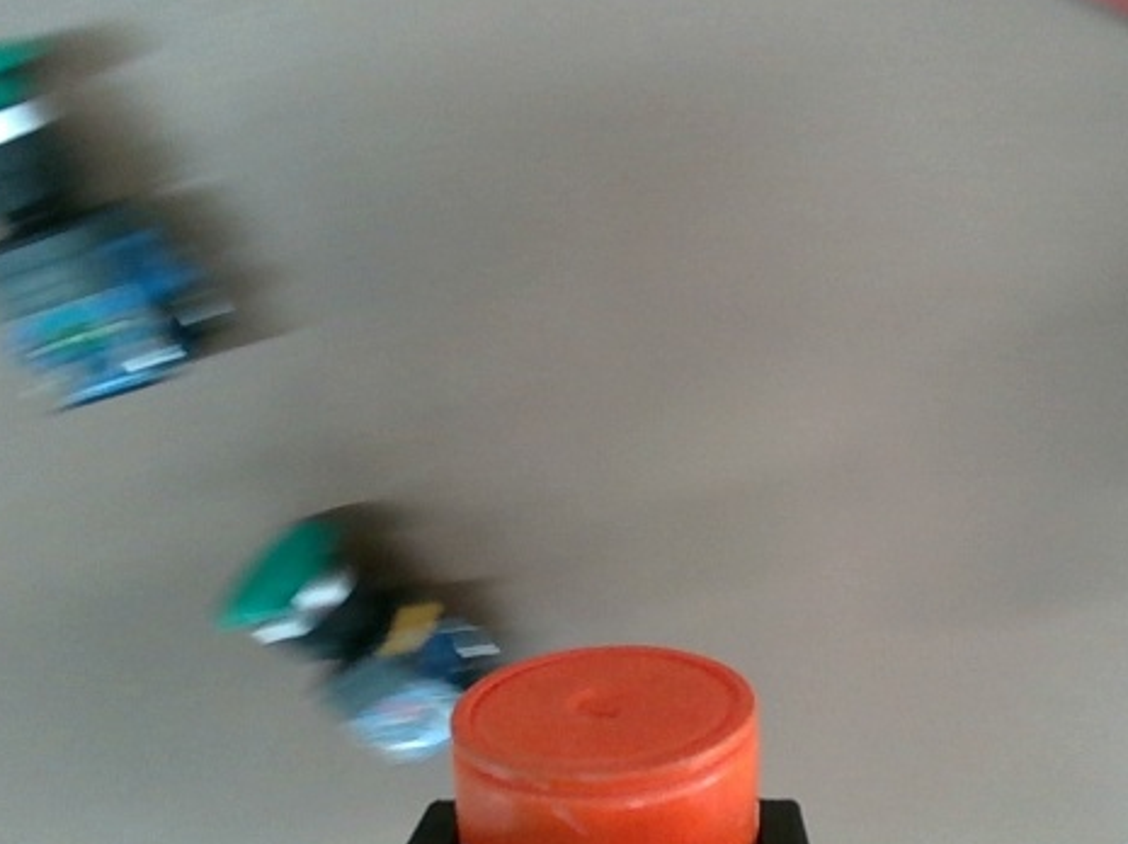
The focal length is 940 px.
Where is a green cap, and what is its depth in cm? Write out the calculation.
Position in the image: (304, 554)
Opposite edges: (231, 626), (333, 525)
Apparent size = √((333 - 231)² + (626 - 525)²) = 144 px
Physical size ≈ 4.0 cm
Depth = focal length · physical size / apparent size = 940 · 4.0 / 144 = 26.1 cm
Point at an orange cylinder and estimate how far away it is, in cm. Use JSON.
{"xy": [605, 762], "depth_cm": 12.3}
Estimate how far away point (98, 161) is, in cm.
23.3
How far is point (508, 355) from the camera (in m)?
0.25
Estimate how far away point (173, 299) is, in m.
0.24
